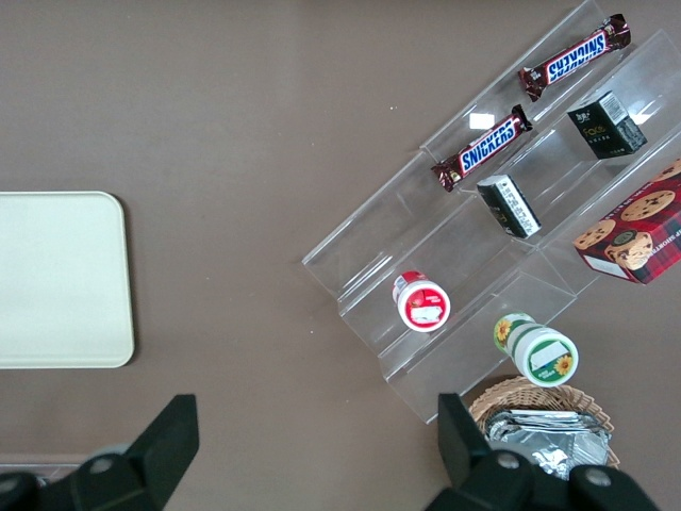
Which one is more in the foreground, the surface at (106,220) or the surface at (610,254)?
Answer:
surface at (610,254)
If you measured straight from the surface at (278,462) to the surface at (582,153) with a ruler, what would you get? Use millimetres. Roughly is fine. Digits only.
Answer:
641
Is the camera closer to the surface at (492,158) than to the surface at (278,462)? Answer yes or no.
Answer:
Yes.
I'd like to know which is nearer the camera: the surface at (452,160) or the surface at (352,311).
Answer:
surface at (452,160)
